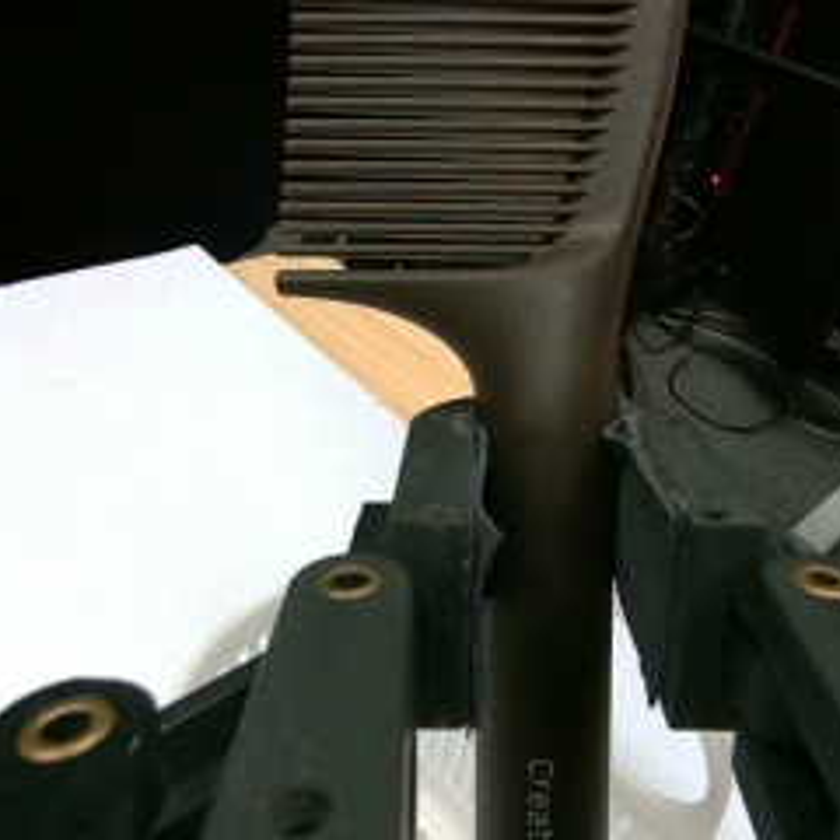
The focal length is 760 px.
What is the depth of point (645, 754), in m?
0.285
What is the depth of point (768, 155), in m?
1.736
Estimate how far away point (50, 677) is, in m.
0.270
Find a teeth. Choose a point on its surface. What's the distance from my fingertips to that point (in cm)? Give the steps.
Where the fingertips would meet: at (541, 463), depth ~ 11.2 cm
Teeth: at (449, 96), depth ~ 8.0 cm
Forward = object depth - fingertip depth = 8.0 - 11.2 = -3.2 cm
Right of the fingertips ~ -1.2 cm
Down from the fingertips ~ -4.1 cm
Straight-line distance = sqrt(forward**2 + right**2 + down**2) = sqrt((-3.2)**2 + (-1.2)**2 + (-4.1)**2) = 5.3 cm
